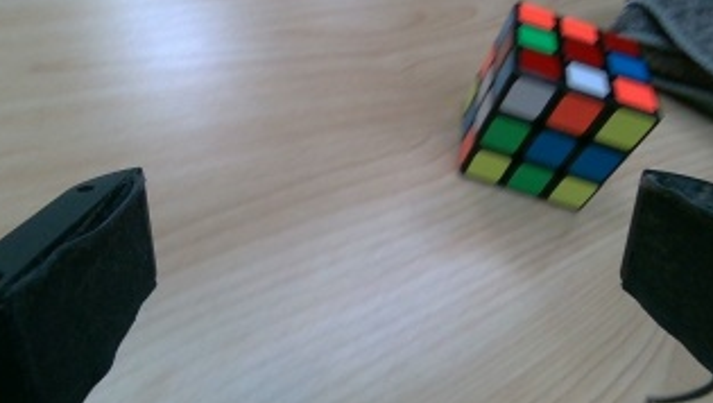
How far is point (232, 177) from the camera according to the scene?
0.621 feet

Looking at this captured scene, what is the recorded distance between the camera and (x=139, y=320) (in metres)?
0.148

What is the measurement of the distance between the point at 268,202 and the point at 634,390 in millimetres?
143

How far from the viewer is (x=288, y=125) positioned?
0.214 m

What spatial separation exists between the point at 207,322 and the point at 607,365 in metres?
0.136

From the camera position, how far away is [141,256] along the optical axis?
0.083 m

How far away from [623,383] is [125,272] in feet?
0.547

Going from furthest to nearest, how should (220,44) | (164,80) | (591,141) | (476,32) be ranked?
(476,32), (220,44), (164,80), (591,141)

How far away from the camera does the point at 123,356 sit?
0.141 meters

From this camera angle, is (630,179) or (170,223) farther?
(630,179)

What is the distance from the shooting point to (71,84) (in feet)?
0.660

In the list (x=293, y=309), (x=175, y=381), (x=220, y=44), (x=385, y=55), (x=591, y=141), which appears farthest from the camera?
(x=385, y=55)

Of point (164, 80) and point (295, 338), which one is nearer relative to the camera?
point (295, 338)

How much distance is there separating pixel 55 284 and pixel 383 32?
9.75 inches

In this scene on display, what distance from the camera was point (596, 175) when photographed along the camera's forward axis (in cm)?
20.1

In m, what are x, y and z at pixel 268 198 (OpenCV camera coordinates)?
(-0.034, -0.001, 0.188)

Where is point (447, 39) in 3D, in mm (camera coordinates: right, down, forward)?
(53, -96, 288)

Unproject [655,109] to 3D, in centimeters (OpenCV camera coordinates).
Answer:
(10.7, -3.3, 17.8)

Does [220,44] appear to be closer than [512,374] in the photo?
No

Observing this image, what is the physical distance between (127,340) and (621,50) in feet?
0.692

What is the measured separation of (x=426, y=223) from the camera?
0.197 metres

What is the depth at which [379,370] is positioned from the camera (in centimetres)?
15.6

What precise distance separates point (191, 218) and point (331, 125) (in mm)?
78
